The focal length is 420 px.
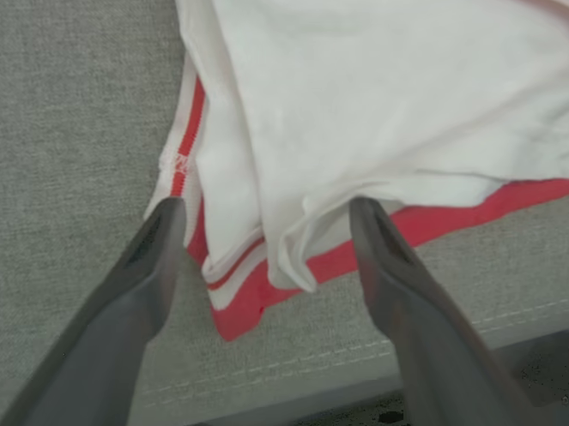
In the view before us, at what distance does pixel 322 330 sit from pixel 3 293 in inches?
3.95

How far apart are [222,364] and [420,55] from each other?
121 millimetres

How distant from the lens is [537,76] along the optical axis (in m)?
0.145

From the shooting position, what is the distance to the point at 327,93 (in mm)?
130

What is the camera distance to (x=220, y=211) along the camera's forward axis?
5.00 inches

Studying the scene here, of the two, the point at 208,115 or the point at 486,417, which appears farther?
the point at 208,115

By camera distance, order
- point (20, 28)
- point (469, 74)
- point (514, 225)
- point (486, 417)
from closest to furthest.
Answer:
1. point (486, 417)
2. point (20, 28)
3. point (469, 74)
4. point (514, 225)

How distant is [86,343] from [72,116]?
7.8cm

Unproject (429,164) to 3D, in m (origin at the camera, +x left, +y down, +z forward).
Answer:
(-0.046, -0.016, 0.136)

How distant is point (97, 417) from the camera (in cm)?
6.2

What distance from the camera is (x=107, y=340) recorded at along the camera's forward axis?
71 mm

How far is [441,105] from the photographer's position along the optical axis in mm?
139

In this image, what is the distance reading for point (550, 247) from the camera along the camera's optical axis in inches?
6.59

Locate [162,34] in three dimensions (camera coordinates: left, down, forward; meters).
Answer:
(0.038, -0.056, 0.125)

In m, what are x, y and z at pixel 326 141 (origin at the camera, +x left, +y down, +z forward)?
(-0.013, -0.022, 0.131)

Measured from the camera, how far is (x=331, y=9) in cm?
12.8

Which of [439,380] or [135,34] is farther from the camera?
[135,34]

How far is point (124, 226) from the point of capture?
0.125 m

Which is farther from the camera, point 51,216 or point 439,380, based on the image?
point 51,216

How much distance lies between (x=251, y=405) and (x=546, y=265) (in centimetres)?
12.2

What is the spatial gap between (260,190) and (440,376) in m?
0.073

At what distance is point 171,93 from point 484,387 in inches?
4.30

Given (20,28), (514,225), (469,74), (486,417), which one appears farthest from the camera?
(514,225)
